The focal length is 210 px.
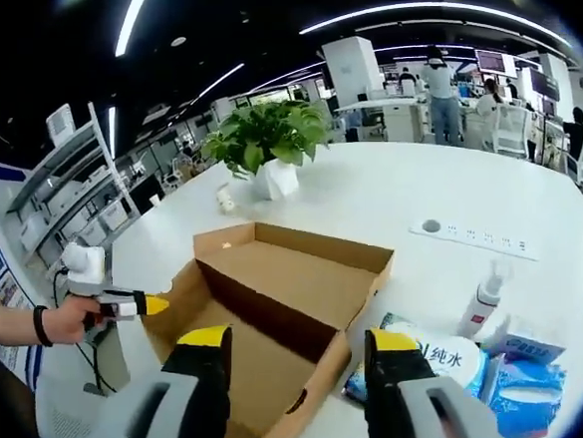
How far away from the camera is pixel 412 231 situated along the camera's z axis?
13.93 inches

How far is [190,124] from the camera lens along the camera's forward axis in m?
5.197

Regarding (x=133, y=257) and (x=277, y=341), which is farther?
(x=133, y=257)

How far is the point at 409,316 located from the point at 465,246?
0.583 ft

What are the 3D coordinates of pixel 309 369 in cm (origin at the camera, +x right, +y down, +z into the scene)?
(2.1, 18.3, 20.8)

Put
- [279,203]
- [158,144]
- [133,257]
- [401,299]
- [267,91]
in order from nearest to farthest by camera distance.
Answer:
[401,299]
[279,203]
[133,257]
[158,144]
[267,91]

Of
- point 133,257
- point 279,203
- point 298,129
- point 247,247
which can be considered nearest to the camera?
point 247,247

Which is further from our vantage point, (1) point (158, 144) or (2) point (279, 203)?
(1) point (158, 144)

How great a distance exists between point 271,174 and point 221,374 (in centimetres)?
57.2

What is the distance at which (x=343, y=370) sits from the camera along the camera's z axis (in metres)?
0.182

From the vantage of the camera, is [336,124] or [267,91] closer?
[336,124]

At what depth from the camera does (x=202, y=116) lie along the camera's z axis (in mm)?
5326

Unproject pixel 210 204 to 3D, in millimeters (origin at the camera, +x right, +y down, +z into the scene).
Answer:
(-339, -65, 838)

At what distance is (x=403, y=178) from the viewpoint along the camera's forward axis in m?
0.535

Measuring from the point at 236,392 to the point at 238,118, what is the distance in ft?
1.860

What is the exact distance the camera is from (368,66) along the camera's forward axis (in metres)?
3.742

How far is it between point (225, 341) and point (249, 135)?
0.527 metres

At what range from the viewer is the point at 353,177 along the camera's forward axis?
0.629m

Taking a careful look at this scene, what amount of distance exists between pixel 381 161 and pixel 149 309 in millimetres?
773

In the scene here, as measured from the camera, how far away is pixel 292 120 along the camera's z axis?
1.684 feet

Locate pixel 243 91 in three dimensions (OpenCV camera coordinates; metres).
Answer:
(-1.477, -3.925, 5.476)

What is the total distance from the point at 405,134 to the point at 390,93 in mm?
2211

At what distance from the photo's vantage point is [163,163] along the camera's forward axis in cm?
499.6
